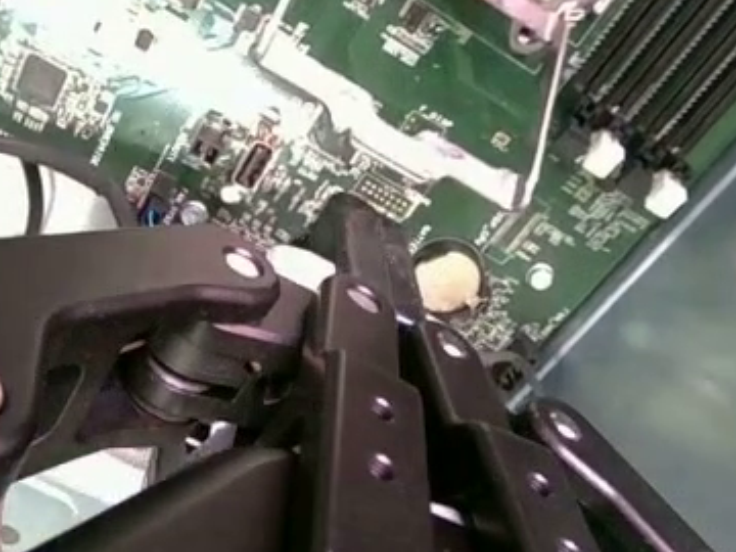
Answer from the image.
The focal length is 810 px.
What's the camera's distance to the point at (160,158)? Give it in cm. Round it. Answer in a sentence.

From the lens, the point at (160,158) is about 22 centimeters away.

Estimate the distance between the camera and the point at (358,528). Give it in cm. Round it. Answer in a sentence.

From where the picture was taken, the point at (358,528) is about 8 centimeters away.

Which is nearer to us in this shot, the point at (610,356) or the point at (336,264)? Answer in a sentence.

Of the point at (610,356) and the point at (336,264), the one in front from the camera's view is the point at (336,264).

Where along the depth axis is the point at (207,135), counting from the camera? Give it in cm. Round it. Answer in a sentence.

In this image, the depth of the point at (207,135) is roughly 22 centimeters.

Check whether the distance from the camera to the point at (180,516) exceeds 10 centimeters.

nope

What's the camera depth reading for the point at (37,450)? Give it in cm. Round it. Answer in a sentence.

The depth of the point at (37,450) is 9 centimeters.

